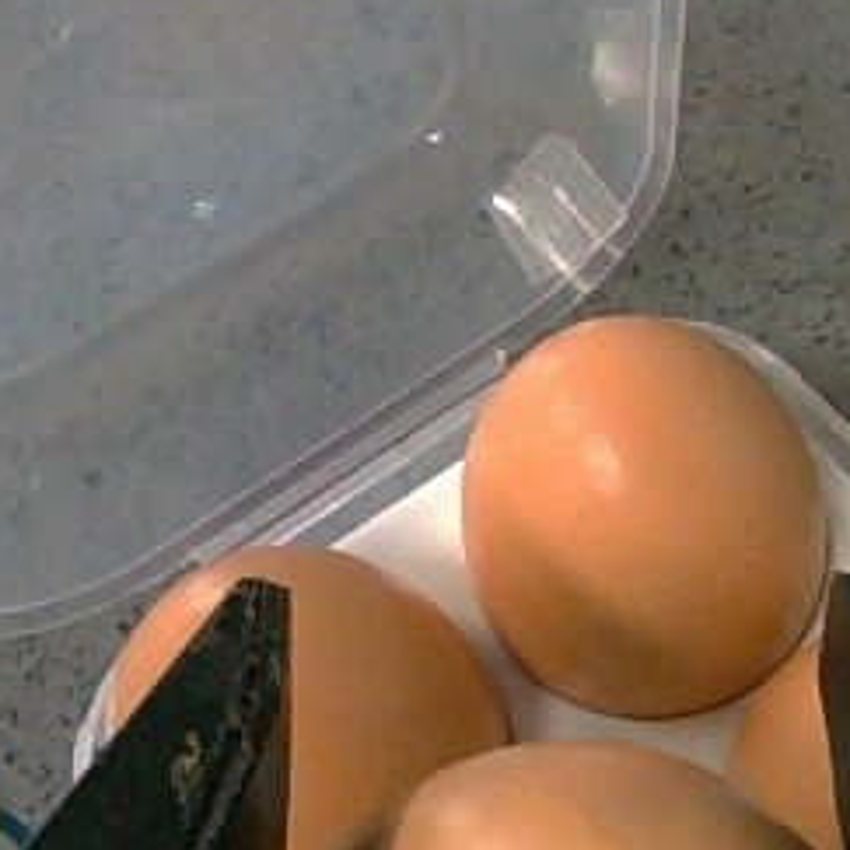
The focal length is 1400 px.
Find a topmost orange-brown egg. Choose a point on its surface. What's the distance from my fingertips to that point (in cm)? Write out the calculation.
Where the fingertips would meet: at (521, 624), depth ≈ 10.0 cm
Topmost orange-brown egg: at (645, 529), depth ≈ 14.6 cm
Forward = object depth - fingertip depth = 14.6 - 10.0 = 4.6 cm
Right of the fingertips ≈ 1.7 cm
Down from the fingertips ≈ 0.0 cm
Total distance = sqrt(forward^2 + right^2 + down^2) = sqrt(4.6^2 + 1.7^2 + 0.0^2) = 4.9 cm
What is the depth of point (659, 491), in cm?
14.7
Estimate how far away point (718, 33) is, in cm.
26.9
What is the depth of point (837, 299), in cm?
22.7
